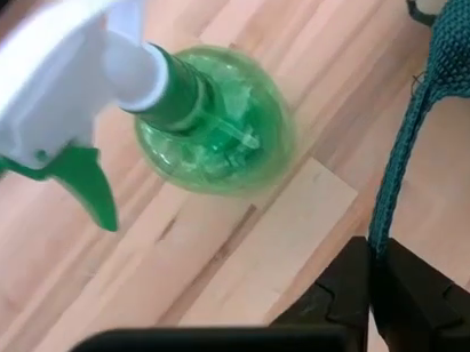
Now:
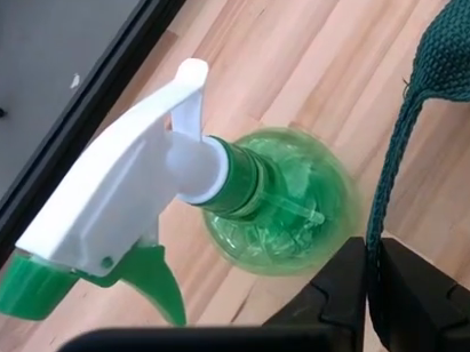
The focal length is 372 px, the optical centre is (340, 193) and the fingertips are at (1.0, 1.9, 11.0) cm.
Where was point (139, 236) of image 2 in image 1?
[74, 134]
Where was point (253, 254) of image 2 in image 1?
[186, 170]
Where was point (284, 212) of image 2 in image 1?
[220, 132]
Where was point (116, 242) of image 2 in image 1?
[49, 138]
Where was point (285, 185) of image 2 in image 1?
[223, 106]
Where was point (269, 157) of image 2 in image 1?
[209, 75]
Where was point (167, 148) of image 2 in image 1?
[105, 47]
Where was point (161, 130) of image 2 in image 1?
[99, 28]
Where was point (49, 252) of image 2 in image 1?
out of view
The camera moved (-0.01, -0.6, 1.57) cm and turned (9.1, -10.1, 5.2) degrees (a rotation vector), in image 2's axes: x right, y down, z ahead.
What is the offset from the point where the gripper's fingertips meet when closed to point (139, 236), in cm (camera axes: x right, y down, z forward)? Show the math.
Same point in image 1: (74, 134)
Lens distortion: small
Corrected for the turn = (74, 134) rotated by (-9.1, 10.1, -5.2) degrees = (163, 215)
Disparity in x = 163 - 139 = 24 px
Pixels from centre = 163 - 340 = -177 px
Depth = (focal length * move right - pixels from centre * move ahead) / disparity = (372 * (-0.01) - (-177) * 1.57) / 24 = (-3.72 - (-277.89)) / 24 = 274.17 / 24 = 11.4 cm
Right of the camera = (x - centre x) * depth / focal length = (139 - 340) * 11.4 / 372 = -6.2 cm
Down from the camera = (y - centre y) * depth / focal length = (236 - 193) * 11.4 / 372 = 1.3 cm
From the fingertips = (right, down, depth) - fingertips = (-6.2, 1.3, 11.4) - (1.0, 1.9, 11.0) = (-7.2, -0.6, 0.4) cm
Between the fingers? no
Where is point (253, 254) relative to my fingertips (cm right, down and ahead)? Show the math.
Same point in image 1: (186, 170)
Lens distortion: small
Corrected for the turn = (186, 170) rotated by (-9.1, 10.1, -5.2) degrees = (259, 239)
Disparity in y = 239 - 254 = -15 px
Pixels from centre = 239 - 193 = 46 px
Depth = (focal length * move down - pixels from centre * move ahead) / disparity = (372 * (-0.6) - 46 * 1.57) / (-15) = (-223.2 - 72.22) / (-15) = -295.42 / (-15) = 19.7 cm
Right of the camera = (x - centre x) * depth / focal length = (253 - 340) * 19.7 / 372 = -4.6 cm
Down from the camera = (y - centre y) * depth / focal length = (254 - 193) * 19.7 / 372 = 3.2 cm
From the fingertips = (right, down, depth) - fingertips = (-4.6, 3.2, 19.7) - (1.0, 1.9, 11.0) = (-5.6, 1.3, 8.7) cm
Between the fingers? no
